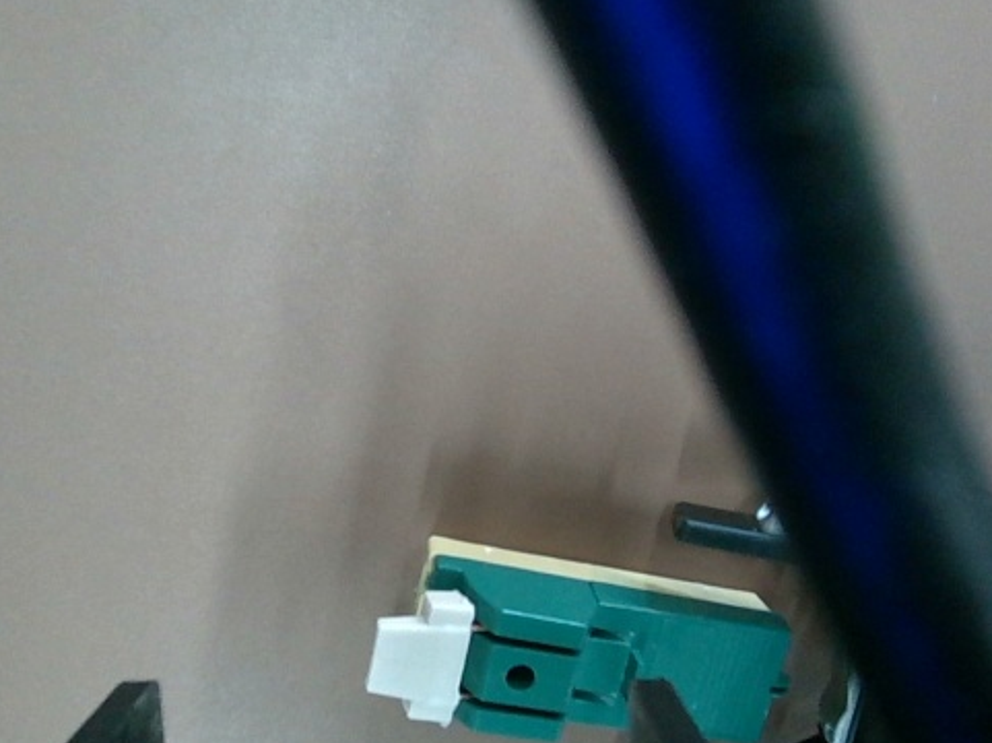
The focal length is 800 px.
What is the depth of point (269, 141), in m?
0.243
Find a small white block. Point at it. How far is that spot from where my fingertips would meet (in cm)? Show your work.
Where the fingertips would meet: pixel (395, 702), depth ≈ 16.4 cm
Small white block: pixel (417, 657), depth ≈ 22.8 cm
Ahead = object depth - fingertip depth = 22.8 - 16.4 = 6.4 cm
Right of the fingertips ≈ 0.2 cm
Down from the fingertips ≈ 1.0 cm
Total distance = √(ahead² + right² + down²) = √(6.4² + 0.2² + 1.0²) = 6.5 cm
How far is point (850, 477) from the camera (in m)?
0.236
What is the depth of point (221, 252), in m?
0.249
